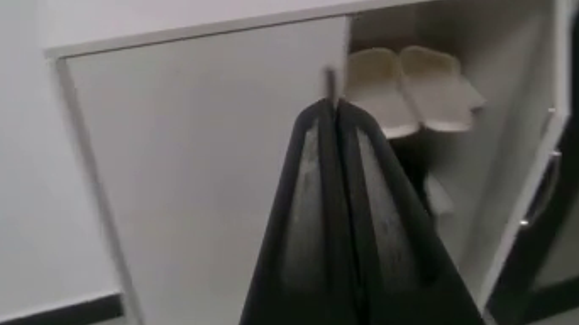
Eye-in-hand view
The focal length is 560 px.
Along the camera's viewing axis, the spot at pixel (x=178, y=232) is 55 centimetres out.
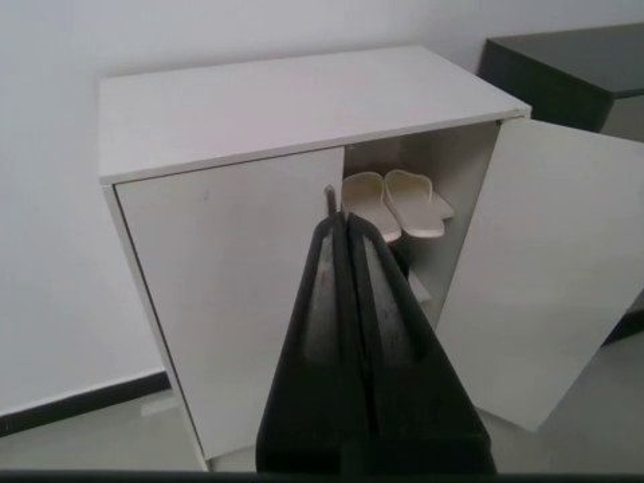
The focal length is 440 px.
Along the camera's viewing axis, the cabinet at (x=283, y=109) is 49 centimetres out.
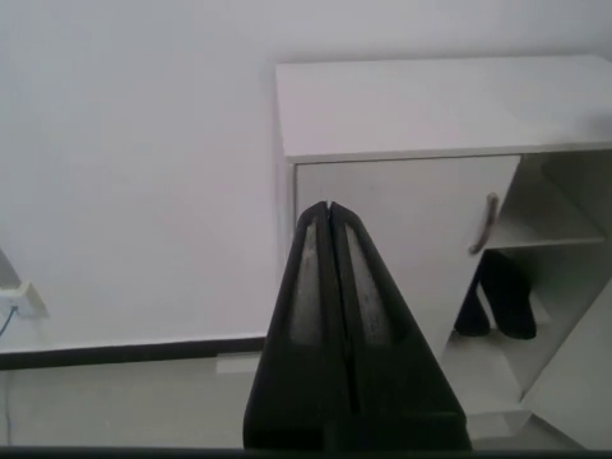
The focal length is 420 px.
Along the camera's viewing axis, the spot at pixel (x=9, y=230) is 74 centimetres out.
